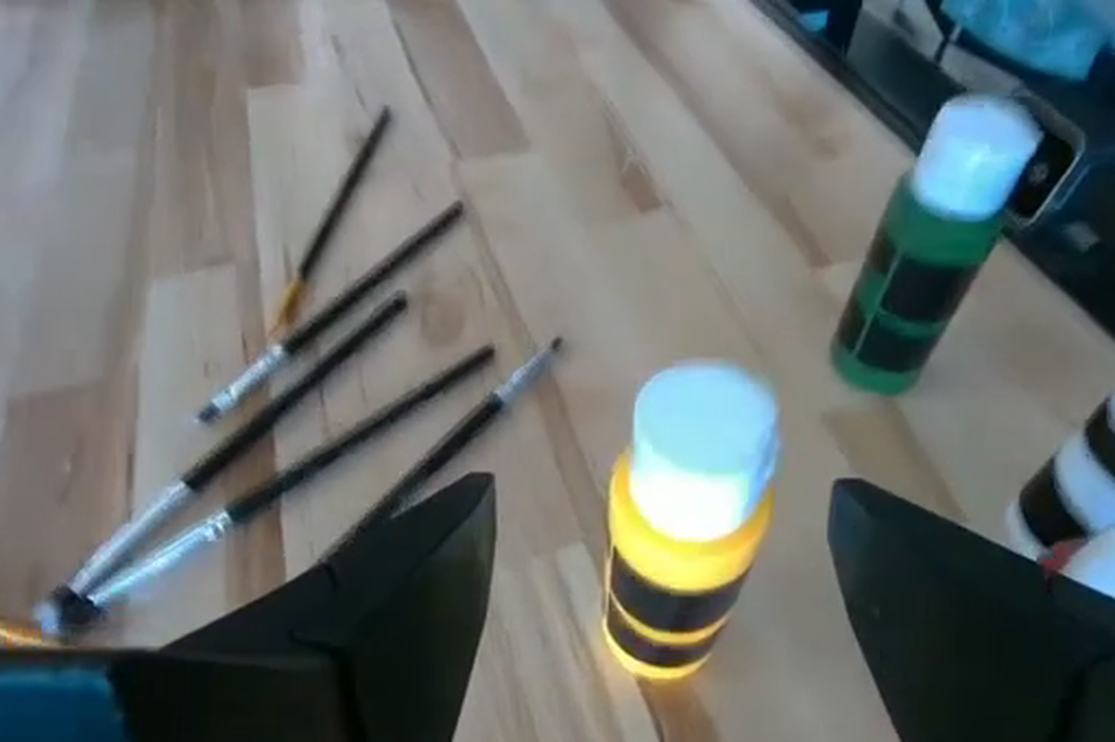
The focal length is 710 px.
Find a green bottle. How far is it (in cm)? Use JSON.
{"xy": [928, 249], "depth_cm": 20.8}
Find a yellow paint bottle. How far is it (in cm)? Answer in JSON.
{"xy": [692, 524], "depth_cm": 13.1}
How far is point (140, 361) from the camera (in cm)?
25.8
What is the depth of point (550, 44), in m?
0.42
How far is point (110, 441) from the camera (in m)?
0.24
